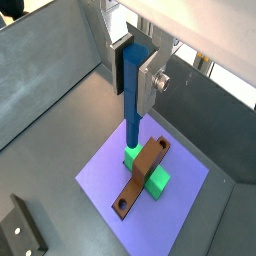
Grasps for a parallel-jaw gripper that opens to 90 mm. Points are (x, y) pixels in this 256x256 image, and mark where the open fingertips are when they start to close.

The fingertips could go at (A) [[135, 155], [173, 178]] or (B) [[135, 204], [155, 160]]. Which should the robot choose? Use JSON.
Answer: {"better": "A", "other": "finger_hits_object"}

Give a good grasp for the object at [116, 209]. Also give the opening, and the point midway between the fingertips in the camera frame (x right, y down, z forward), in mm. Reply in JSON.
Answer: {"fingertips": [[133, 158], [164, 198]], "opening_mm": 87, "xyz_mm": [47, 76, 319]}

